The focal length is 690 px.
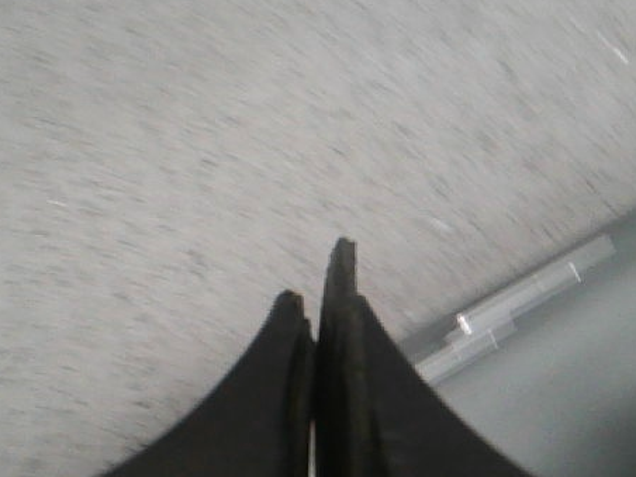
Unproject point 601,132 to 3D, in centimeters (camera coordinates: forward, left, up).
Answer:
(32.6, -13.5, 5.0)

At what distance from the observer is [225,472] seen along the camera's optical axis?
0.07 meters

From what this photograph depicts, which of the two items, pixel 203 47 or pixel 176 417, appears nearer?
pixel 176 417

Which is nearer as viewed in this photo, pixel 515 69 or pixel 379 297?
pixel 379 297

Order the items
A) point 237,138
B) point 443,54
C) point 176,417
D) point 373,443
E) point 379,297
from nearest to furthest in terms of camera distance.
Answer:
point 373,443
point 176,417
point 379,297
point 237,138
point 443,54

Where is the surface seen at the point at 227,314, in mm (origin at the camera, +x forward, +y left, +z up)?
(275, 36, -30)

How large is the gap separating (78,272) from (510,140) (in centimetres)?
19.8

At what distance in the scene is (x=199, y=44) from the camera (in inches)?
12.70

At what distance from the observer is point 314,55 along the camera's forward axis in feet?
1.07

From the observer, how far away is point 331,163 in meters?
0.30

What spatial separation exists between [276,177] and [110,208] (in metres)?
0.07

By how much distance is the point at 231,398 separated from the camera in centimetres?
8.2

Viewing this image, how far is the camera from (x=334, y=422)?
0.297 feet

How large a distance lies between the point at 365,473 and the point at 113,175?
0.24m

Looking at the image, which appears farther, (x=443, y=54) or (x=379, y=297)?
(x=443, y=54)

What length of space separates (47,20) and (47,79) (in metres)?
0.03

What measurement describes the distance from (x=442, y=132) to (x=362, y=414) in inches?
9.97

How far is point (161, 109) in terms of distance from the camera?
307mm

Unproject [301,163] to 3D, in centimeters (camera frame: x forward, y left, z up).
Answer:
(30.4, 0.7, 3.3)

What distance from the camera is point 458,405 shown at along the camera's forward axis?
273 millimetres

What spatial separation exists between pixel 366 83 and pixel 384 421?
266 millimetres

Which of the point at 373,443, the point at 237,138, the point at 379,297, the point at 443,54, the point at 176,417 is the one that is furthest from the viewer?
the point at 443,54

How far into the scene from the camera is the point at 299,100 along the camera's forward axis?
317 millimetres
